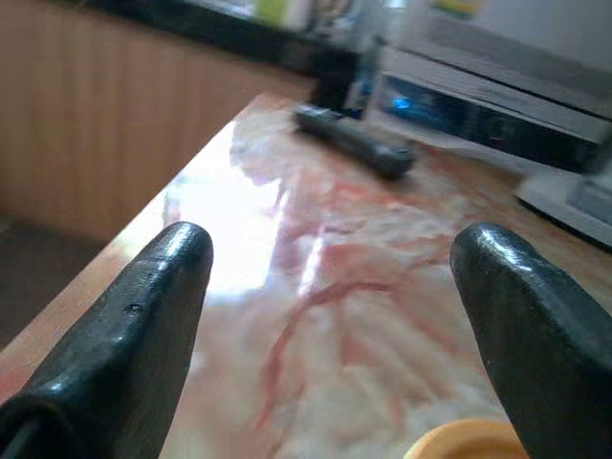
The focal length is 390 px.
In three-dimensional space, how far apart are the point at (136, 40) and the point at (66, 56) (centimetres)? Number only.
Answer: 19.0
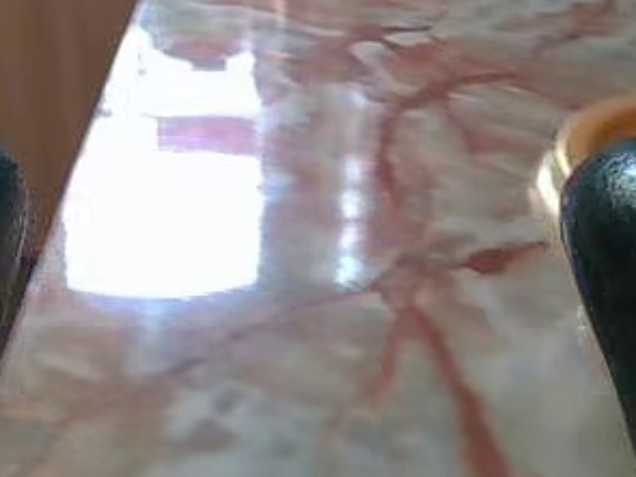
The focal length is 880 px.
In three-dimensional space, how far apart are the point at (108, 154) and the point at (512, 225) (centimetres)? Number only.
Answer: 16.7
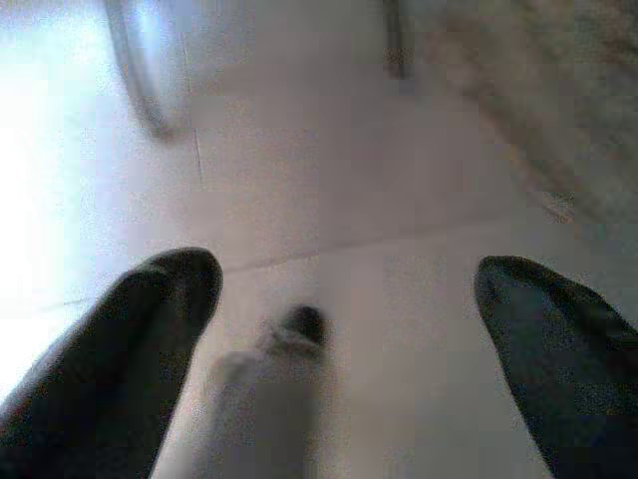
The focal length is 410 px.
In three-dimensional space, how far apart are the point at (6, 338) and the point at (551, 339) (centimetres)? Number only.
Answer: 77.5
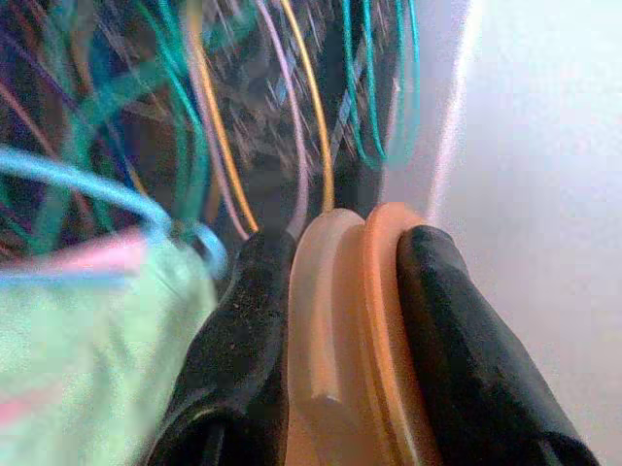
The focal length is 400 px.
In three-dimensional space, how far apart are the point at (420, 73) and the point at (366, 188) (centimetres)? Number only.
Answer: 14.9
